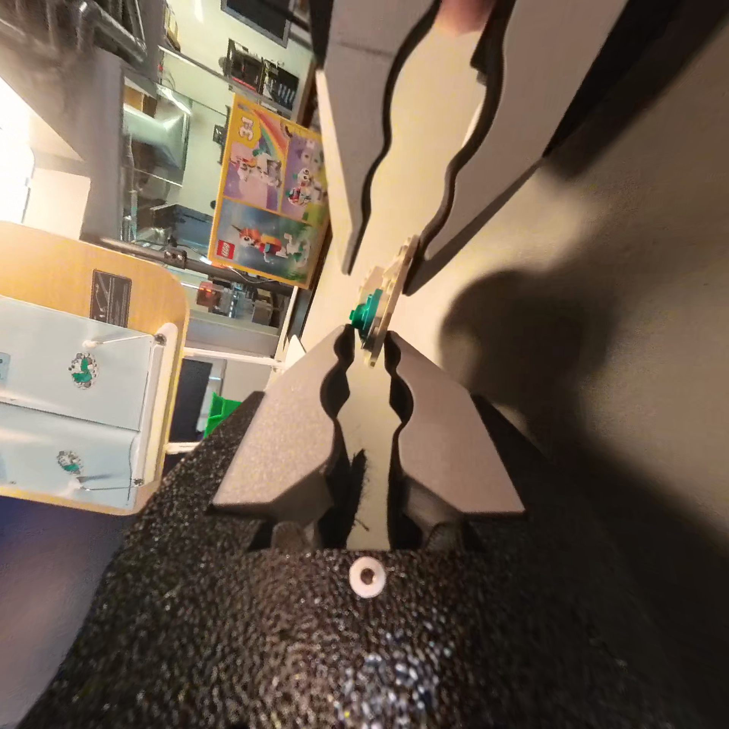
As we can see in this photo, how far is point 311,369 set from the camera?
106 mm

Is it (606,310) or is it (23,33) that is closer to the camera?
(606,310)

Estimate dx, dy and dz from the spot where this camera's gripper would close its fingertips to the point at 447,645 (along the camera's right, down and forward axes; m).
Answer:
(0.011, 0.054, -0.109)

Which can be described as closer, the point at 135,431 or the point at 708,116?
the point at 708,116

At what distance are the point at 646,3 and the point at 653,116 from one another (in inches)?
1.14

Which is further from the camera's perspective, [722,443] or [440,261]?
[440,261]

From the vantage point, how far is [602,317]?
0.093 m

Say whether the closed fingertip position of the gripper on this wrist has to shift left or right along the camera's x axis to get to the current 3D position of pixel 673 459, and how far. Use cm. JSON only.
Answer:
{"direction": "right", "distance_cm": 7.4}

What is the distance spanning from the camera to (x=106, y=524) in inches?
44.15

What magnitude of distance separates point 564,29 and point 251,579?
5.45 inches

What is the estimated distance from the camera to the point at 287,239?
424 millimetres

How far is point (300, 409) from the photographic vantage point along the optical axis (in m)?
0.089

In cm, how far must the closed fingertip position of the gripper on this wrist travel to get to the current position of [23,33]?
460.3

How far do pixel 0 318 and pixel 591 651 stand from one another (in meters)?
0.533

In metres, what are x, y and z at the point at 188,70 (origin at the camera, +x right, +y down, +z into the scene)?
(-2.606, -4.346, 4.520)

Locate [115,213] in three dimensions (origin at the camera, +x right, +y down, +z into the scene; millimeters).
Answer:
(-3254, -1982, 4005)

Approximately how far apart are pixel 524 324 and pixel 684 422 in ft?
0.180

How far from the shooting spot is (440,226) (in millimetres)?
109

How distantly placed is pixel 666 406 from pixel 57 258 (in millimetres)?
495

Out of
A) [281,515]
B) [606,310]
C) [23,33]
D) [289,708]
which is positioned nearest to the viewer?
[289,708]

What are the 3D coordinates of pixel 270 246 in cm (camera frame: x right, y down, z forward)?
(-13.0, -16.2, 42.1)

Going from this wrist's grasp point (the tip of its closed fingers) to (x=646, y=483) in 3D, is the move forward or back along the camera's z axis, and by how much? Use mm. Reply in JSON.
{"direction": "back", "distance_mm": 75}

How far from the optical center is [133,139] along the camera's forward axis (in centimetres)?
437.9

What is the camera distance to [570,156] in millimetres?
113

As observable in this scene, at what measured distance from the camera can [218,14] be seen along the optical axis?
4354mm

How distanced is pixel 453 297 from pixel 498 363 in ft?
0.159

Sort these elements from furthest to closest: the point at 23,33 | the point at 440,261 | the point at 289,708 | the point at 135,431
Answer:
the point at 23,33 → the point at 135,431 → the point at 440,261 → the point at 289,708
